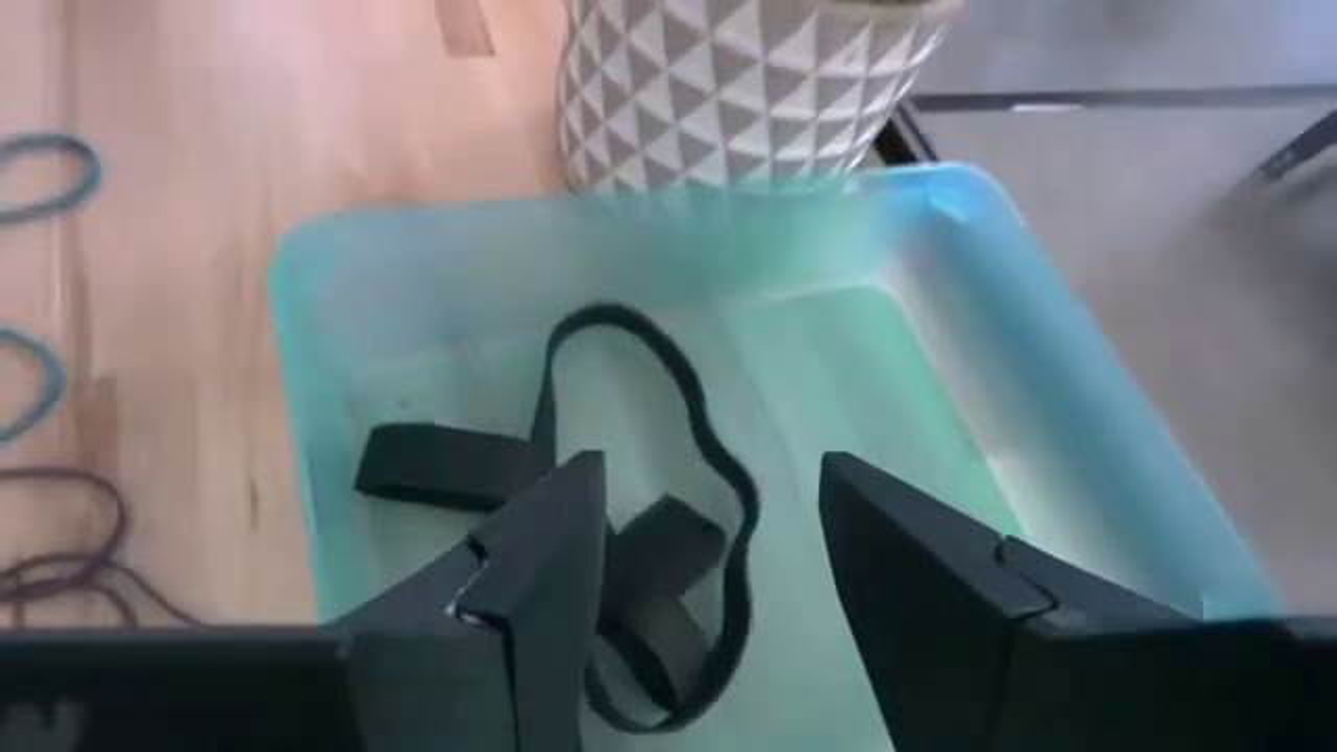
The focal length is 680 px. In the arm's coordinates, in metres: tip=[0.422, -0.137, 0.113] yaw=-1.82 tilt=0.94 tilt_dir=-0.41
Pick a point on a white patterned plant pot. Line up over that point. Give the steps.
White patterned plant pot: at (721, 92)
Going straight down, the gripper lands at: (627, 621)
Gap right in the picture ≈ 0.012 m
Gap up in the picture ≈ 0.143 m
Picture right, in the arm's axes = (cos(yaw), sin(yaw)) = (cos(-1.82), sin(-1.82)) = (-0.247, -0.969)
Picture up, in the arm's axes = (-sin(yaw), cos(yaw)) = (0.969, -0.247)
Move = gap right × picture right + gap up × picture up = 0.012 × (-0.247, -0.969) + 0.143 × (0.969, -0.247) = (0.136, -0.047) m
Goal = tip + move = (0.422, -0.137) + (0.136, -0.047) = (0.558, -0.184) m
Distance to move = √(0.136² + (-0.047)²) = 0.144 m
Already lined up (within 0.02 m)? 0.144 ≥ 0.02, so no
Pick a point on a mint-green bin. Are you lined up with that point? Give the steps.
Mint-green bin: at (865, 306)
Going straight down, the gripper lands at: (627, 621)
Gap right in the picture ≈ 0.107 m
Gap up in the picture ≈ 0.147 m
Picture right, in the arm's axes = (cos(yaw), sin(yaw)) = (cos(-1.82), sin(-1.82)) = (-0.247, -0.969)
Picture up, in the arm's axes = (-sin(yaw), cos(yaw)) = (0.969, -0.247)
Move = gap right × picture right + gap up × picture up = 0.107 × (-0.247, -0.969) + 0.147 × (0.969, -0.247) = (0.116, -0.140) m
Goal = tip + move = (0.422, -0.137) + (0.116, -0.140) = (0.538, -0.277) m
Distance to move = √(0.116² + (-0.140)²) = 0.182 m
Lined up (within 0.02 m)? 0.182 ≥ 0.02, so no
